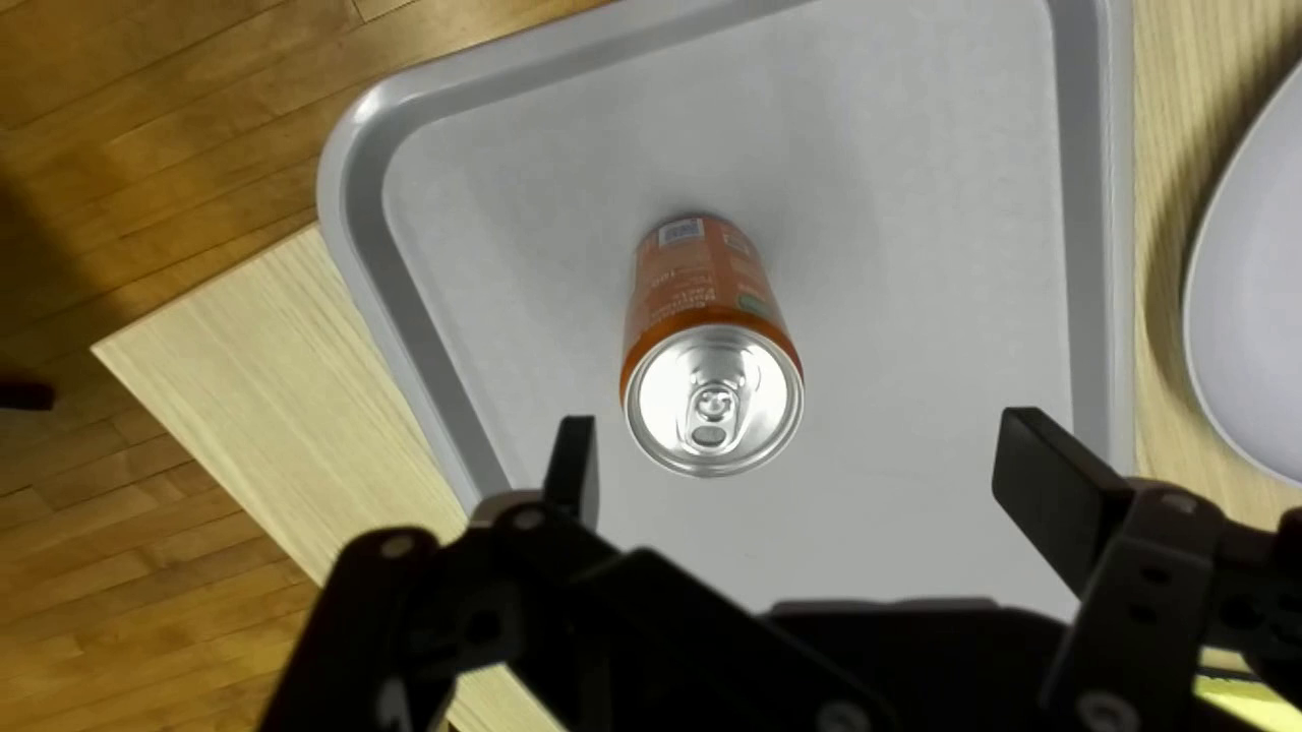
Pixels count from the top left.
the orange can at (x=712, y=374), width 2.1 inches
